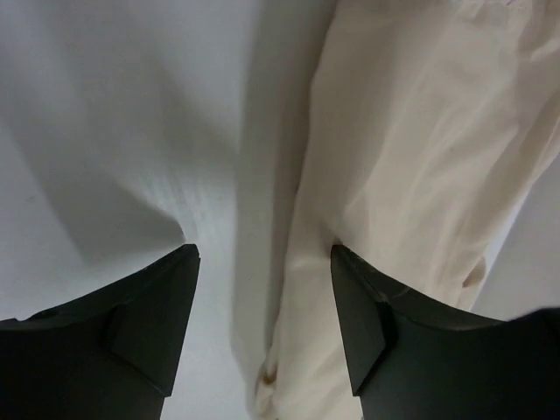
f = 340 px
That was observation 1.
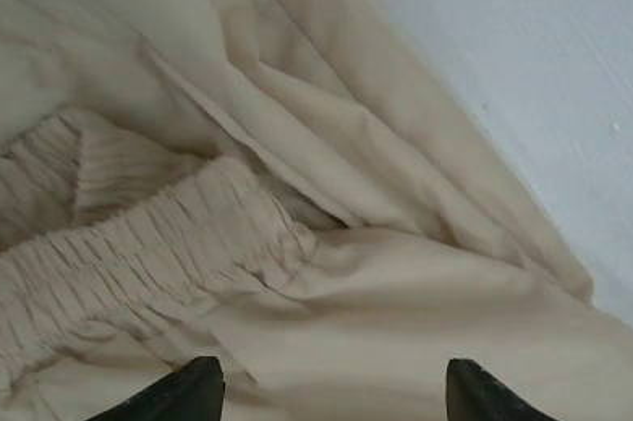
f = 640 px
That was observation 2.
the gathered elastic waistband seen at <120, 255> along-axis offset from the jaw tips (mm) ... 75
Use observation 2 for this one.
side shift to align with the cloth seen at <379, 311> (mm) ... 11 right
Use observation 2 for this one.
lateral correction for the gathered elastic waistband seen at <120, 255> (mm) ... 83 left
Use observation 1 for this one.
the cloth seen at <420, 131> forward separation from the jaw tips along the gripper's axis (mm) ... 56
